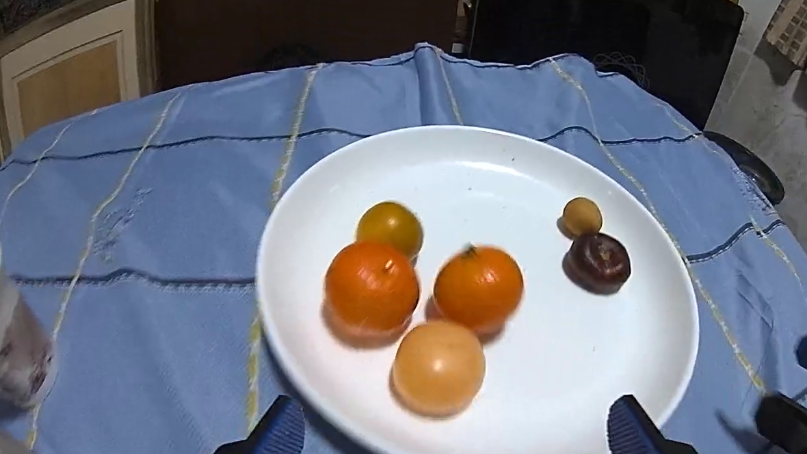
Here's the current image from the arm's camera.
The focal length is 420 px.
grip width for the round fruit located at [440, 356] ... 4 centimeters
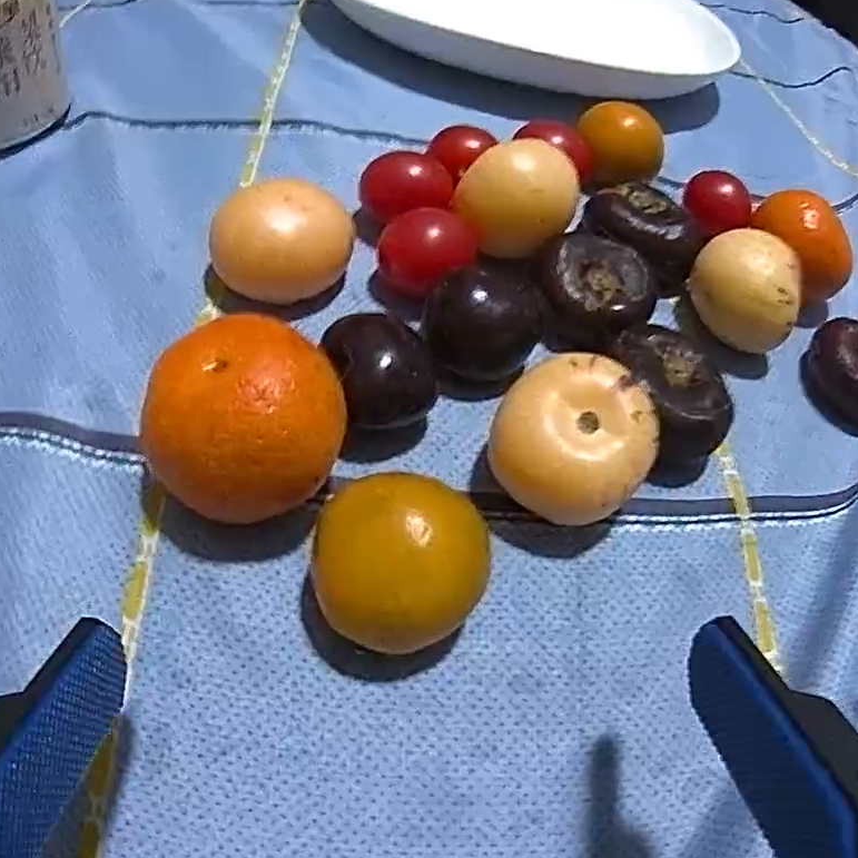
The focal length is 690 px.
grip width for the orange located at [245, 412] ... 5 centimeters
